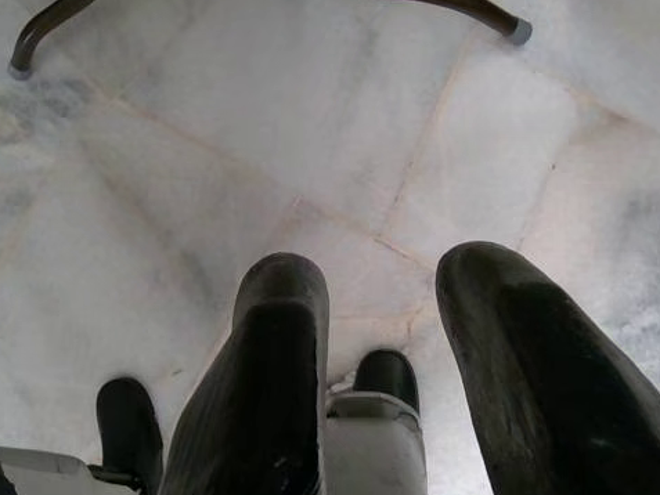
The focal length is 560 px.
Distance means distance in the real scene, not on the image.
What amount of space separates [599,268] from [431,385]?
0.227 meters

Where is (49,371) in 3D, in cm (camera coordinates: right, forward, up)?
(-34.5, 67.8, -15.2)

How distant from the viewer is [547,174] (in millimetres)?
635

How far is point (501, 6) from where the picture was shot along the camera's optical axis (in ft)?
2.160

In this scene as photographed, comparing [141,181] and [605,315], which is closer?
[605,315]

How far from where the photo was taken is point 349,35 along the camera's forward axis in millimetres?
679

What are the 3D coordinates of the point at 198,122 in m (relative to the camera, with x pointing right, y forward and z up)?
(-0.161, 0.691, 0.153)

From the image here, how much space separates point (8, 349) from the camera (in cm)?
68.9

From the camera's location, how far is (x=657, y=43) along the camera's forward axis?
64.0cm

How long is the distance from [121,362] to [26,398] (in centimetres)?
13.1

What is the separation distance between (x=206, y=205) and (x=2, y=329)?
305 mm

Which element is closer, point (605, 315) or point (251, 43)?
point (605, 315)

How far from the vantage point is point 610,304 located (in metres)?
0.615

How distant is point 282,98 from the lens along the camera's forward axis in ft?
2.233

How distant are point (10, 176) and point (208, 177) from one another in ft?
0.876

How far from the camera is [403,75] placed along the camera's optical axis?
2.186 ft

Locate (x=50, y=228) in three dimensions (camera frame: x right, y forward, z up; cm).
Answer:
(-35.2, 70.3, 2.3)

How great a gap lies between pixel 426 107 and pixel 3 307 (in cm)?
57.7

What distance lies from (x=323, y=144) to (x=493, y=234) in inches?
8.77

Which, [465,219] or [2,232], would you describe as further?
[2,232]

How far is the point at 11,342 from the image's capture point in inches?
27.15
